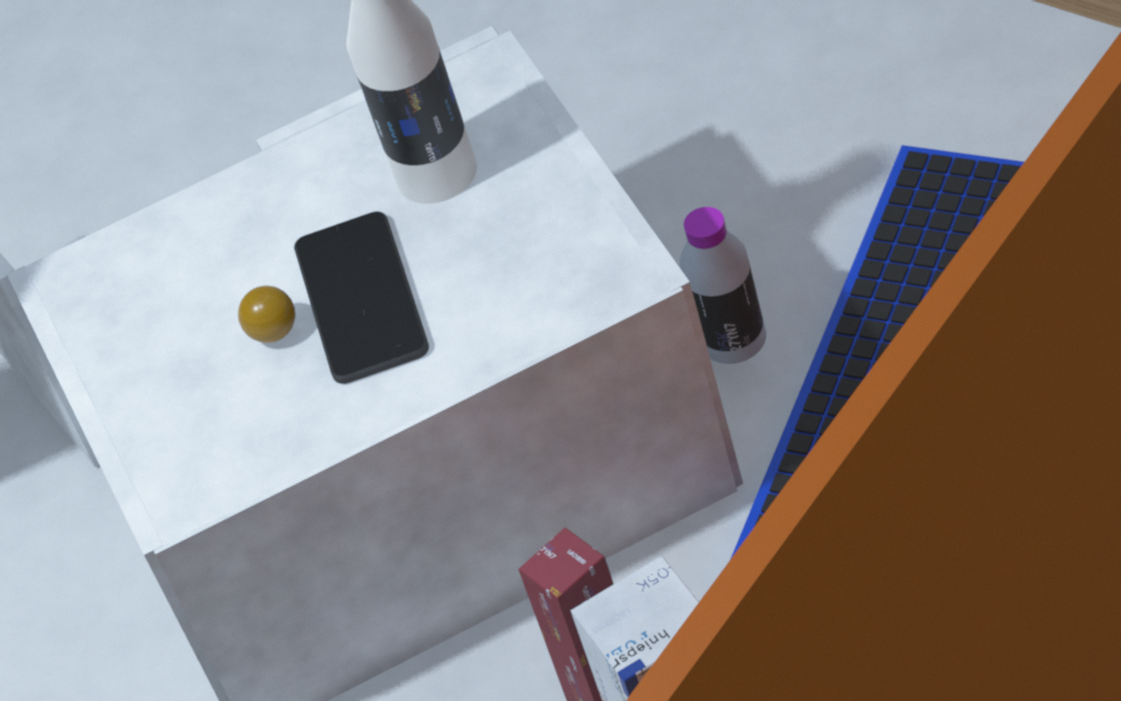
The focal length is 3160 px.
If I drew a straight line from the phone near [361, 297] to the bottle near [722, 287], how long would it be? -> Approx. 0.29m
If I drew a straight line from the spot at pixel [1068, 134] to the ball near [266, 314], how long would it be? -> Approx. 0.59m
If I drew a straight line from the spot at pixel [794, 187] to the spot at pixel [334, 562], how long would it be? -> Approx. 0.54m
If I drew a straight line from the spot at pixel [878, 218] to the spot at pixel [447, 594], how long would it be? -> Approx. 0.47m
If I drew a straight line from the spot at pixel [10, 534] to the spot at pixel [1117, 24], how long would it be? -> Approx. 1.83m
